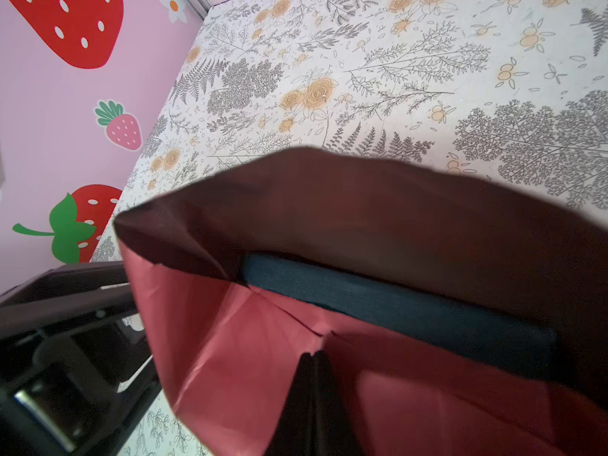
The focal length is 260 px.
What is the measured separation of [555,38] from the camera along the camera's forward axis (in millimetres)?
207

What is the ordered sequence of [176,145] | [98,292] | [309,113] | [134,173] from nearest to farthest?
[98,292]
[309,113]
[176,145]
[134,173]

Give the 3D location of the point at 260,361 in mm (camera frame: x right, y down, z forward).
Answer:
(-18, 53, 111)

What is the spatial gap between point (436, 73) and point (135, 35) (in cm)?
59.0

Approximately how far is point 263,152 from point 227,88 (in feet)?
0.570

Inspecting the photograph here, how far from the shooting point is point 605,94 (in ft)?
0.591

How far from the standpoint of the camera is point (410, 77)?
0.266 meters

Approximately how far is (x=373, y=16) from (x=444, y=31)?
4.04 inches

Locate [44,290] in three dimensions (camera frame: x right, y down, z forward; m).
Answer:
(-0.124, 0.028, 0.129)

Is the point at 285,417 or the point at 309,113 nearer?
the point at 285,417

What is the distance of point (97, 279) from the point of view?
137 mm

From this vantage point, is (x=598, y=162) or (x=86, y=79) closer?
(x=598, y=162)

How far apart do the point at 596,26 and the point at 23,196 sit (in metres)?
0.762

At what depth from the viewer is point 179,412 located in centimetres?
10.9

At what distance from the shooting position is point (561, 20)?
0.209m

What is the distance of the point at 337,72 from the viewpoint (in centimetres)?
32.1

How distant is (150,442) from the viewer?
0.960 feet

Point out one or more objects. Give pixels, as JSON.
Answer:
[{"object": "gift box", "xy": [388, 308]}]
